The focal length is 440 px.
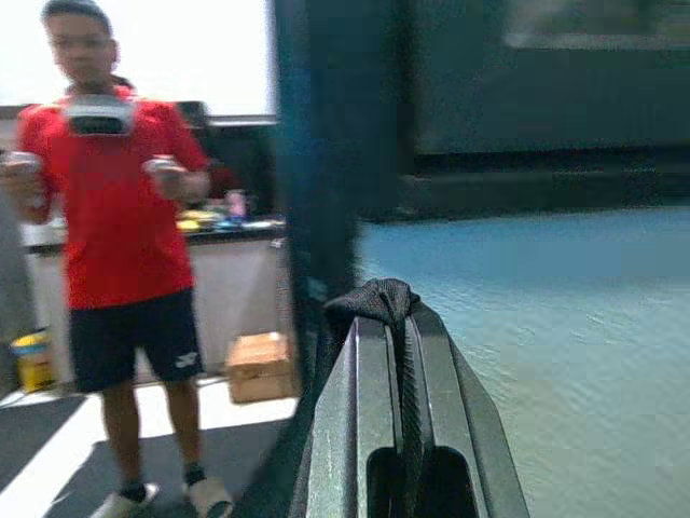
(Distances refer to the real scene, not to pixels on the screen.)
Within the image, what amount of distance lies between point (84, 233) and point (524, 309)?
1.06 metres

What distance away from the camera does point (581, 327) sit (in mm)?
226

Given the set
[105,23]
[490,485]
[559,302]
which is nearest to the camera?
[490,485]

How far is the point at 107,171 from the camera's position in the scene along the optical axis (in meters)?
0.99

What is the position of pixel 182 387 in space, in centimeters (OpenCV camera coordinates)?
(-45.1, 36.5, 118.9)

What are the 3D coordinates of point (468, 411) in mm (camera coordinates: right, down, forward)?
(19, 25, 70)

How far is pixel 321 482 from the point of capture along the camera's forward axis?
0.205ft

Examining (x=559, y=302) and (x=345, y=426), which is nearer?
(x=345, y=426)

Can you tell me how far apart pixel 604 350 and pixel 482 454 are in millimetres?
207

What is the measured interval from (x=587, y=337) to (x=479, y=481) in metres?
0.20

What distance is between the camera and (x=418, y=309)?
0.09m

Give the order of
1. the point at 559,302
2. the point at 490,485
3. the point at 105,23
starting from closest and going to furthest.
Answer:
the point at 490,485, the point at 559,302, the point at 105,23

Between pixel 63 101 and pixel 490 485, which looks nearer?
pixel 490 485

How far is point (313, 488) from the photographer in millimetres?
61

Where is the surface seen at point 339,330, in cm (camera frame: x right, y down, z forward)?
(-0.2, 1.7, 9.9)

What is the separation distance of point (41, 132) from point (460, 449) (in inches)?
46.86

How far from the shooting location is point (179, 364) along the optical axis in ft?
3.76

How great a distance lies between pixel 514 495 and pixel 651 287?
21.3 centimetres

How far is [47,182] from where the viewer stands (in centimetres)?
101.2

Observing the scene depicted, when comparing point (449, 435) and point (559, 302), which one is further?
point (559, 302)

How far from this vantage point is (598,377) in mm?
237

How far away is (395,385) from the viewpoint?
2.93 inches
